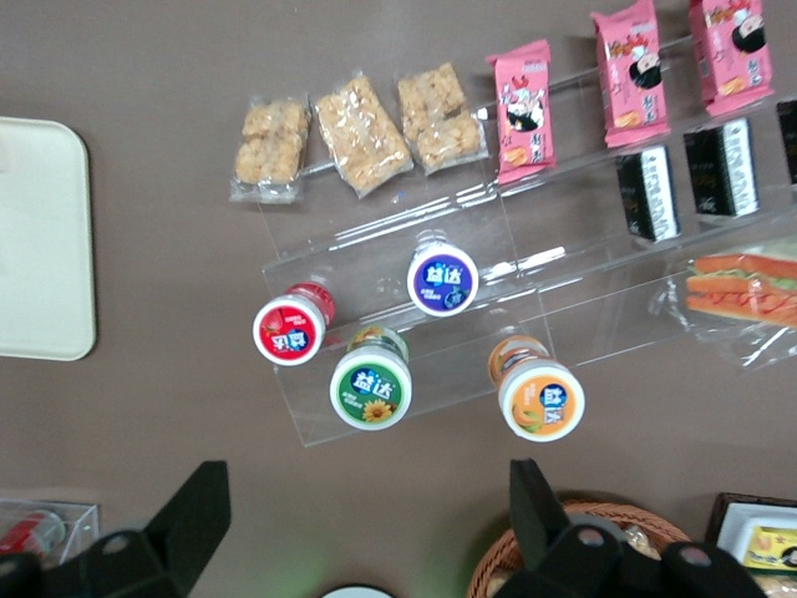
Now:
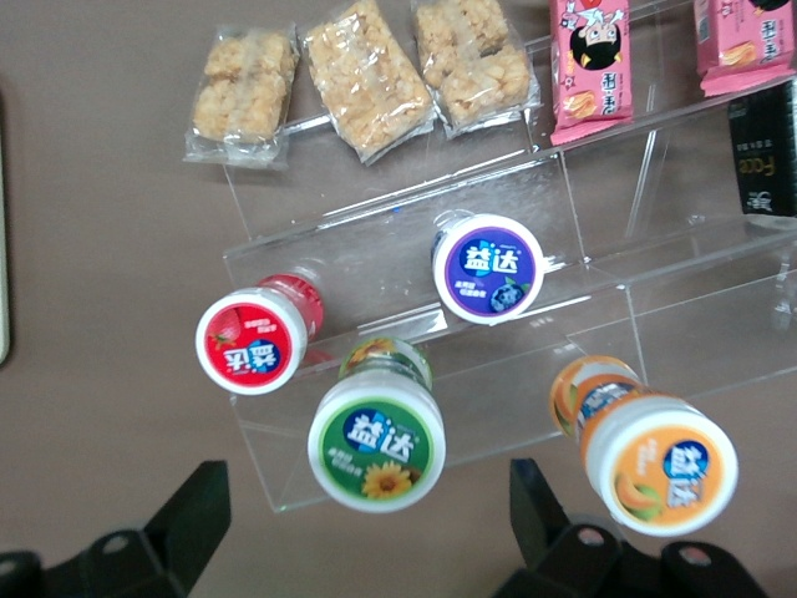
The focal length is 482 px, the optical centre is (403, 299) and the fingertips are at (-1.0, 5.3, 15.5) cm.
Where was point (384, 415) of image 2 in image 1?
[374, 372]
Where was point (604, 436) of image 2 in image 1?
[507, 383]
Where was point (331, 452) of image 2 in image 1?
[344, 394]
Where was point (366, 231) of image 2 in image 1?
[363, 250]
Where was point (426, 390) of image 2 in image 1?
[401, 359]
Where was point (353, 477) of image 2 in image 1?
[357, 409]
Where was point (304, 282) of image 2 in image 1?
[320, 288]
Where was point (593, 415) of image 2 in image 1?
[504, 372]
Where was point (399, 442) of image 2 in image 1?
[383, 388]
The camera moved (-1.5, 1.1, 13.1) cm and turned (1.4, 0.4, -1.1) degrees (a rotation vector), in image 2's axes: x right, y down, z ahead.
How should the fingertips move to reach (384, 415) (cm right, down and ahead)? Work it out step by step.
Same point in image 1: (374, 372)
Lens distortion: small
Without the rotation = (374, 372) rotated by (-1.4, -0.4, 1.1) degrees = (369, 384)
Disparity in y = 384 - 415 = -31 px
Pixels from centre = 384 - 299 = 85 px
Depth = (focal length * move down - pixels from centre * move ahead) / disparity = (482 * 1.1 - 85 * 13.1) / (-31) = (530.2 - 1113.5) / (-31) = -583.3 / (-31) = 18.8 cm
Right of the camera = (x - centre x) * depth / focal length = (384 - 403) * 18.8 / 482 = -0.7 cm
Down from the camera = (y - centre y) * depth / focal length = (415 - 299) * 18.8 / 482 = 4.5 cm
Offset = (right, down, depth) - fingertips = (-0.7, 4.5, 18.8) - (-1.0, 5.3, 15.5) = (0.3, -0.8, 3.3) cm
If I closed now, would that point be between the fingertips? no
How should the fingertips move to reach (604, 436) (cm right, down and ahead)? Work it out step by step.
Same point in image 1: (507, 383)
Lens distortion: small
Without the rotation = (507, 383) rotated by (-1.4, -0.4, 1.1) degrees = (502, 397)
Disparity in x = 502 - 604 = -102 px
Pixels from centre = 502 - 403 = 99 px
Depth = (focal length * move right - pixels from centre * move ahead) / disparity = (482 * (-1.5) - 99 * 13.1) / (-102) = (-723 - 1296.9) / (-102) = -2019.9 / (-102) = 19.8 cm
Right of the camera = (x - centre x) * depth / focal length = (604 - 403) * 19.8 / 482 = 8.3 cm
Down from the camera = (y - centre y) * depth / focal length = (436 - 299) * 19.8 / 482 = 5.6 cm
Offset = (right, down, depth) - fingertips = (8.3, 5.6, 19.8) - (-1.0, 5.3, 15.5) = (9.3, 0.3, 4.3) cm
If I closed now, would that point be between the fingertips? no
